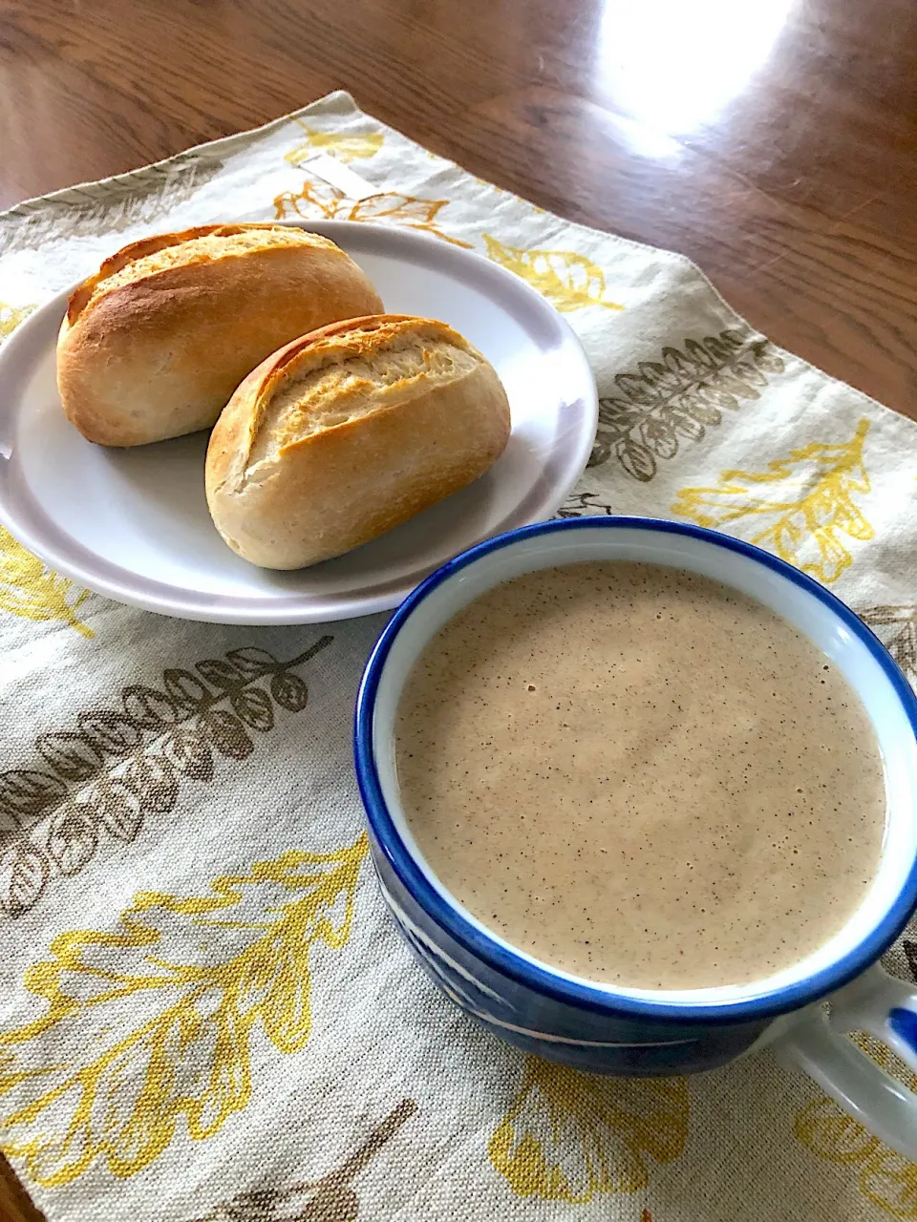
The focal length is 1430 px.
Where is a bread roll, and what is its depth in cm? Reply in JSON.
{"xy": [195, 326], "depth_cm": 40.7}
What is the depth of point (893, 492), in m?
0.44
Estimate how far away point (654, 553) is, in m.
0.35
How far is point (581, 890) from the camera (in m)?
0.30
